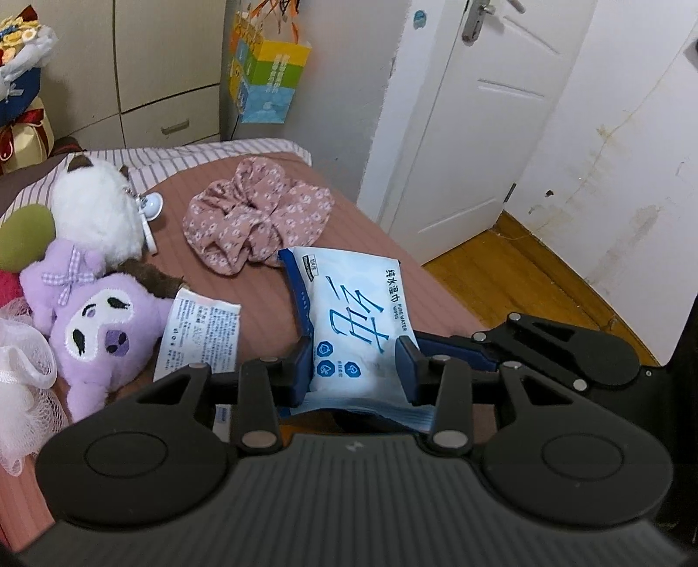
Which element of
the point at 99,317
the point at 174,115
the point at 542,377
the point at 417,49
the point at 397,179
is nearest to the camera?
the point at 542,377

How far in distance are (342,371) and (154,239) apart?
0.18 metres

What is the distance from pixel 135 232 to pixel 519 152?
1274 mm

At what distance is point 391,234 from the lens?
89.0cm

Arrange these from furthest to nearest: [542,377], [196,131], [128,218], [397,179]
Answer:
[196,131] → [397,179] → [128,218] → [542,377]

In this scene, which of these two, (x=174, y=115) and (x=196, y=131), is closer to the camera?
(x=174, y=115)

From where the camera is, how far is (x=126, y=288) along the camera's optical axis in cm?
15.5

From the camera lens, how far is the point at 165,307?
16.7 centimetres

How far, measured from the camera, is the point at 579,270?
4.081 feet

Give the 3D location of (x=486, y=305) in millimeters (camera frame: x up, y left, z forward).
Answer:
(-137, -509, 1156)

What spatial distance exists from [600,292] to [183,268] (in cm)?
160.7

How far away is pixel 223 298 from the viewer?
8.09 inches

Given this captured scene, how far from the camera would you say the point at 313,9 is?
518mm

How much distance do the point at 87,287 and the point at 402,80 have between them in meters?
0.56

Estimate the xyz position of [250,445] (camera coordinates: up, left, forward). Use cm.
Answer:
(-3.6, 2.1, 5.7)

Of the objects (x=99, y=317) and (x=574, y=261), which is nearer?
(x=99, y=317)

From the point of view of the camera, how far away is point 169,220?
0.24 m

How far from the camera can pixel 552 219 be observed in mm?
1260

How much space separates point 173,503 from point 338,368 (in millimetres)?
106

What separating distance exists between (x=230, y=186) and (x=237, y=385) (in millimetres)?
174

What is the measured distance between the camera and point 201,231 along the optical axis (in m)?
0.20

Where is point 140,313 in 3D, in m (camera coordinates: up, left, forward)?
(-0.025, 0.117, 0.152)
